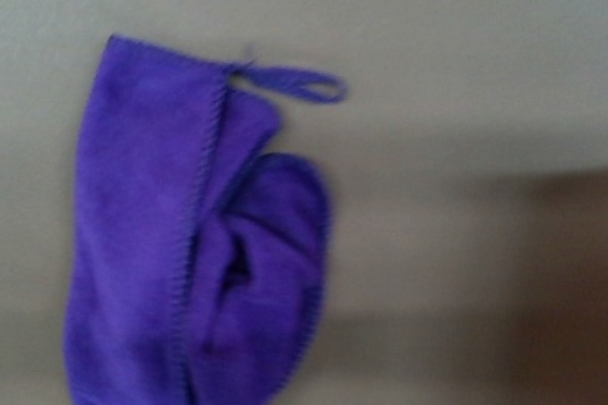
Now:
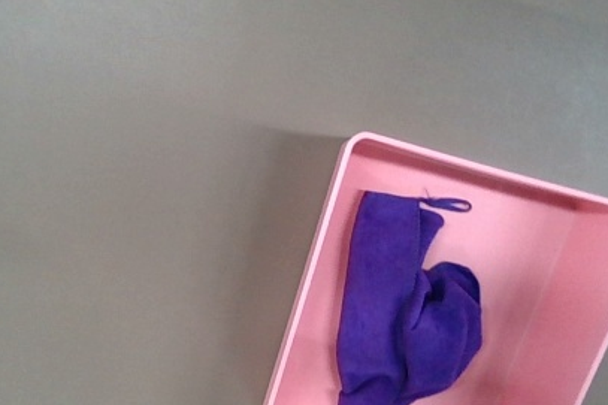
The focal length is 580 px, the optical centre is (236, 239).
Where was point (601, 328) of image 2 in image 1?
out of view
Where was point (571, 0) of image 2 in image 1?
out of view
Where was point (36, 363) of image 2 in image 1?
out of view
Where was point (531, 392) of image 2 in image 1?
out of view
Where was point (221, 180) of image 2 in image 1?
[428, 300]
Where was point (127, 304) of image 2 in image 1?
out of view
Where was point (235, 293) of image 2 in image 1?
out of view
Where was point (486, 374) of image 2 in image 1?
out of view
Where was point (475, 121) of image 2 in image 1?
out of view
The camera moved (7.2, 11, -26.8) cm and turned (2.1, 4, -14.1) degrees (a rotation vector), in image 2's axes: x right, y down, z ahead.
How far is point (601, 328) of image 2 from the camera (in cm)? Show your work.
Same point in image 1: out of view, so can't triangulate
Depth by eye: about 44.6 cm
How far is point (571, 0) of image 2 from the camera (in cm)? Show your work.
Same point in image 1: out of view, so can't triangulate
Depth by eye: about 47.8 cm
